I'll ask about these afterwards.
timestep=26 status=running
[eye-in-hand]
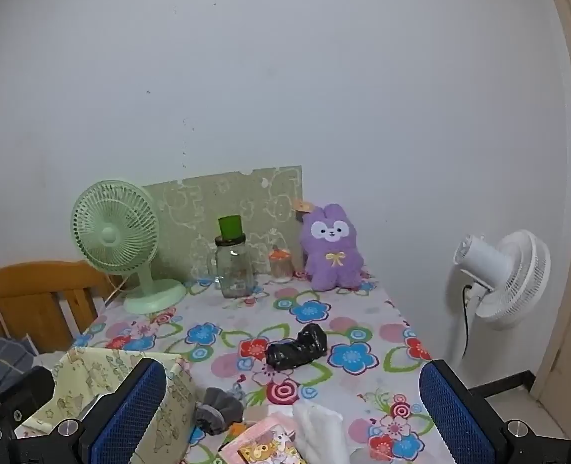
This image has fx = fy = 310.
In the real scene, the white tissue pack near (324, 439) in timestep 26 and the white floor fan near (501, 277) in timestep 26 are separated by 66.3cm, point to point.
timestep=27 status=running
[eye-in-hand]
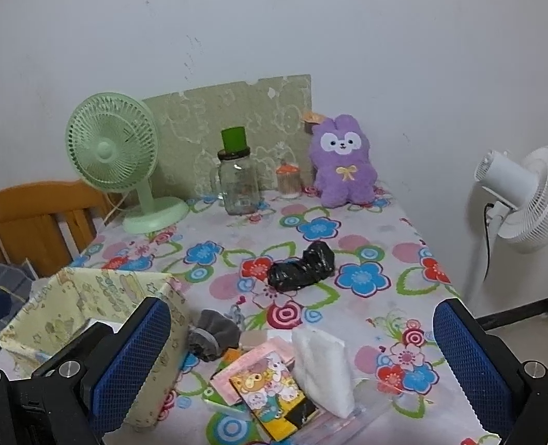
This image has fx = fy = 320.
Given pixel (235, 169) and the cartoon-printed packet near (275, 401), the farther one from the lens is pixel (235, 169).
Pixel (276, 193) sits 77.9cm from the camera.
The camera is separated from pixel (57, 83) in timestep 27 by 69.2cm.
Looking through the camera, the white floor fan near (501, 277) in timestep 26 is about 63.5cm away.
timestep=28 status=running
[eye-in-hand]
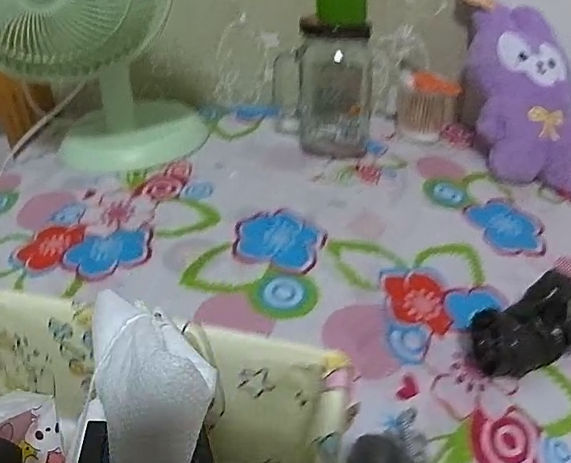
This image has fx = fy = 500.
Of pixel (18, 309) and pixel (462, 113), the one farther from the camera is pixel (462, 113).
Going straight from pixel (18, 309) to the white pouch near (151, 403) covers 13.4cm.
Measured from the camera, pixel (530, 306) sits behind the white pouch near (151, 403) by 21.7cm.
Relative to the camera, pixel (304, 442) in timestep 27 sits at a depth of 21.9cm.
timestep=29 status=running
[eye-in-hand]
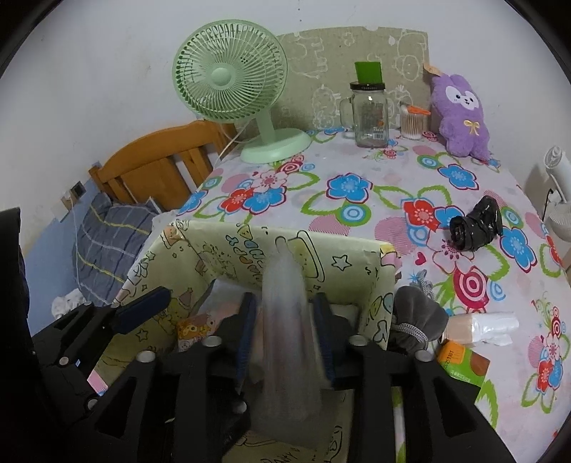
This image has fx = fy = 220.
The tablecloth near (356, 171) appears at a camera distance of 34.8cm.
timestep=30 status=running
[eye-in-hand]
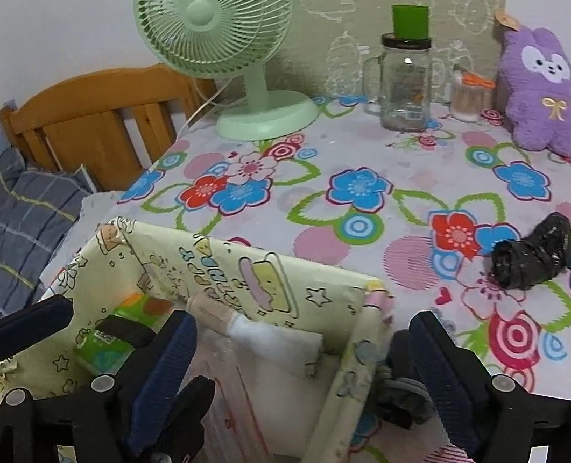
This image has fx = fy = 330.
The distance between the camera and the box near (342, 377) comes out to 11.9cm.
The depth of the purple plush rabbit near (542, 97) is 33.7cm.
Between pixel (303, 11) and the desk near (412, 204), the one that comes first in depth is the desk near (412, 204).
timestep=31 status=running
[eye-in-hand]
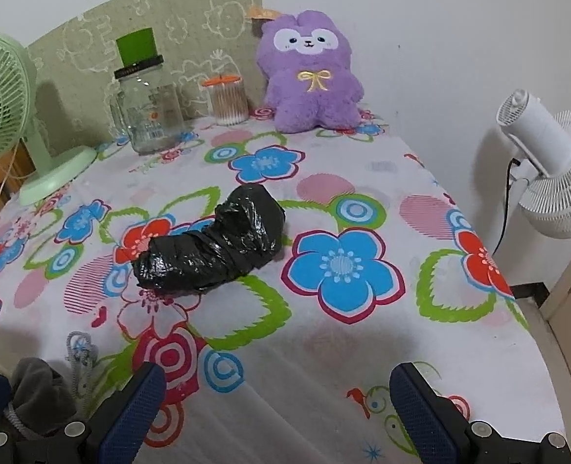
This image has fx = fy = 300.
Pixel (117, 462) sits 5.5cm from the camera.
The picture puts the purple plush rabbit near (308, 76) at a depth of 35.7cm.
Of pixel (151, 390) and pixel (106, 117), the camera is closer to pixel (151, 390).
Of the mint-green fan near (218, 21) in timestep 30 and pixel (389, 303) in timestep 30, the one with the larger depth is the mint-green fan near (218, 21) in timestep 30.
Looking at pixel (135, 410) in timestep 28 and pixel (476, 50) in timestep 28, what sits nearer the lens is pixel (135, 410) in timestep 28.
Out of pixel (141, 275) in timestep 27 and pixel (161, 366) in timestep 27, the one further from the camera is pixel (141, 275) in timestep 27.
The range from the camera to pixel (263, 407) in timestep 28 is 18.5cm.
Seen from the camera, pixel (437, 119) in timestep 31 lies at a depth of 51.8cm.
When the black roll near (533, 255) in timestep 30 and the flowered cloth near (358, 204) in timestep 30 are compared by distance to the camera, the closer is the black roll.
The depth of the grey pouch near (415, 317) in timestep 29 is 14.0cm.
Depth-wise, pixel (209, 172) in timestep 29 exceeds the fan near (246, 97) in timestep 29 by 38.4cm.
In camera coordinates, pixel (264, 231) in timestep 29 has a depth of 15.1cm.
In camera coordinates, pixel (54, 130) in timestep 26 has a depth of 69.7cm.
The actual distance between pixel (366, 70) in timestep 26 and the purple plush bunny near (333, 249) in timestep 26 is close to 47.5cm.
